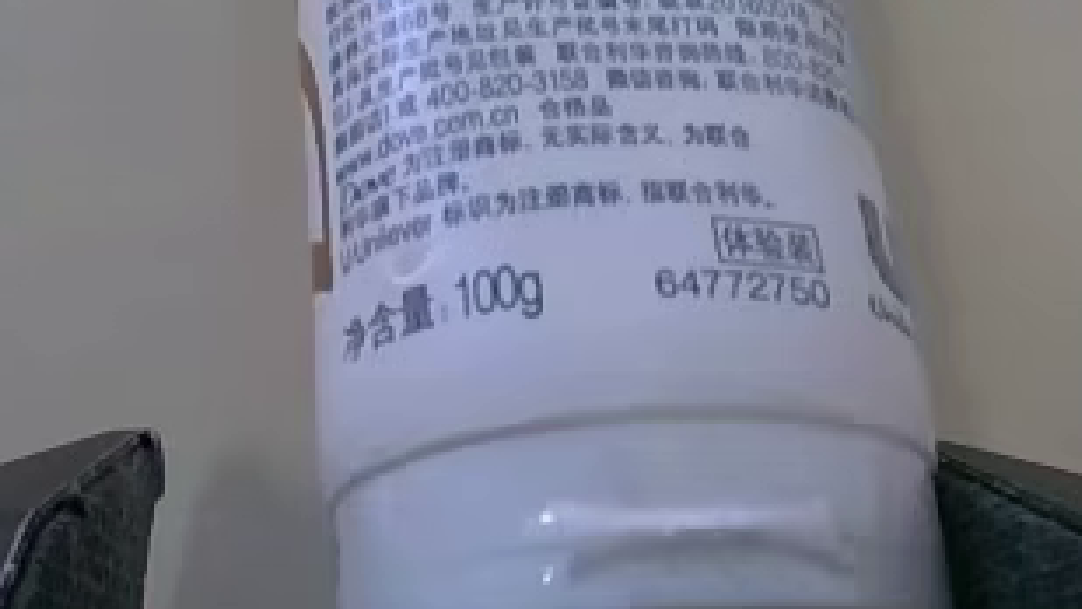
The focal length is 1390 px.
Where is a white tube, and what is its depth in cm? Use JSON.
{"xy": [628, 439], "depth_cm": 8.1}
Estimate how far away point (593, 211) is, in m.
0.087
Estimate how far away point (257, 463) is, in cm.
11.8
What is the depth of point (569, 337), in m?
0.083
